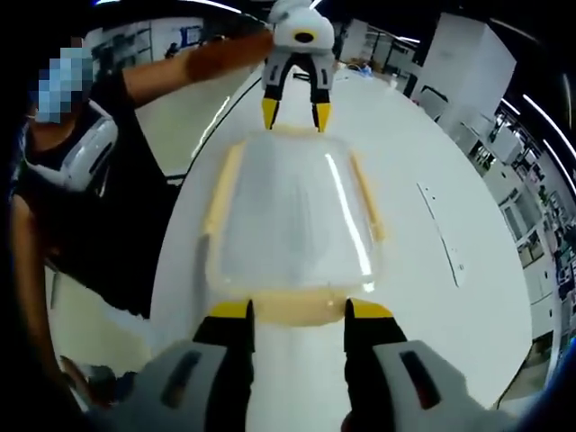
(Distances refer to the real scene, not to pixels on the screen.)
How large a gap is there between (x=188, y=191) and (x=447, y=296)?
1.830 feet

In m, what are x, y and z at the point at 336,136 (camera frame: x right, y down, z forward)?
(0.109, -0.235, 0.501)

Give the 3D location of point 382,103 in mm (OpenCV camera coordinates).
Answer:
(455, -627, 817)

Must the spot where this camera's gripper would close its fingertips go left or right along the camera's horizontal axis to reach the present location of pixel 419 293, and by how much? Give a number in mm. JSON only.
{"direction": "right", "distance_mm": 205}

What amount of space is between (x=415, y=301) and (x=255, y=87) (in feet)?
3.08

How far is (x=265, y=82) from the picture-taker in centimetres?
20.3

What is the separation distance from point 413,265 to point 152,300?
1.474 ft

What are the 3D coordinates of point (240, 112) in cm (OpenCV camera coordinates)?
(-18.5, -34.2, 52.6)

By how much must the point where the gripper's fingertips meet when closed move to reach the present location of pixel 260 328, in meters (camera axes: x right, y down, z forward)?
(-0.060, 0.090, 0.089)

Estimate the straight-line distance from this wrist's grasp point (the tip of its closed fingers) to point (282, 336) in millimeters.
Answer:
137

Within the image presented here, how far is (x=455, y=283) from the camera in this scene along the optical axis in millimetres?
284

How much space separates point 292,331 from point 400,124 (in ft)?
2.81

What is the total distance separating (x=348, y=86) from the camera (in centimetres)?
90.0

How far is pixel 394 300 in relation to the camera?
260 millimetres

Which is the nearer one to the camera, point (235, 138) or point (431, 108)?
point (235, 138)

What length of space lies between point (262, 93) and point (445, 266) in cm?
84.9

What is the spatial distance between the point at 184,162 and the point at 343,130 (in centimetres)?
146.9

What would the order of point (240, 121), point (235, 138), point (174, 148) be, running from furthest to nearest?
1. point (174, 148)
2. point (240, 121)
3. point (235, 138)

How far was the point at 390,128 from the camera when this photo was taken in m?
0.62

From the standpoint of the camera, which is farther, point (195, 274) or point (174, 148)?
point (174, 148)

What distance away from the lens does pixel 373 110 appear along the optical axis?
70.7cm

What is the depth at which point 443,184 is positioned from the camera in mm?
471

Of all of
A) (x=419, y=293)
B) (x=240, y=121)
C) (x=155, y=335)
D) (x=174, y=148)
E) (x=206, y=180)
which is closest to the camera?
(x=155, y=335)

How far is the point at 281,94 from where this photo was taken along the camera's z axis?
0.21 meters

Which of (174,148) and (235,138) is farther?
(174,148)

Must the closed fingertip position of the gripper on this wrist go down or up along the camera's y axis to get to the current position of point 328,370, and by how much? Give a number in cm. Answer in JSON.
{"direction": "down", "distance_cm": 14.8}

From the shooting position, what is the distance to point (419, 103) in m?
1.27
